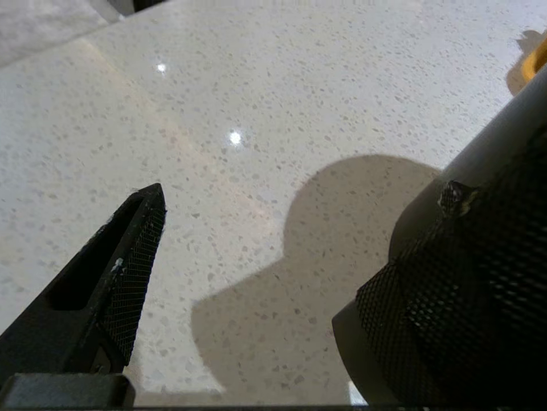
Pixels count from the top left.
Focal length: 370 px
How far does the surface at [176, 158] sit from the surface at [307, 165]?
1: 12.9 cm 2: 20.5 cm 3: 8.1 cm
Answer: 3: 8.1 cm
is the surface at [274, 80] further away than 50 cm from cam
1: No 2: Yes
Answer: 1: No
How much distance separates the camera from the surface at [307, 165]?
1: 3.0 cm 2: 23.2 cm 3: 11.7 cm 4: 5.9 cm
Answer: 2: 23.2 cm
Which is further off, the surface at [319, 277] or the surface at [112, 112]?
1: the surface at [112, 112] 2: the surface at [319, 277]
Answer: 1: the surface at [112, 112]
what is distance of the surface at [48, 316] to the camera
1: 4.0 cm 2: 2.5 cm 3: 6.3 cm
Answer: 3: 6.3 cm
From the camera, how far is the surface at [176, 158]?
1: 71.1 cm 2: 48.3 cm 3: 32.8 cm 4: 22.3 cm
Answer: 4: 22.3 cm
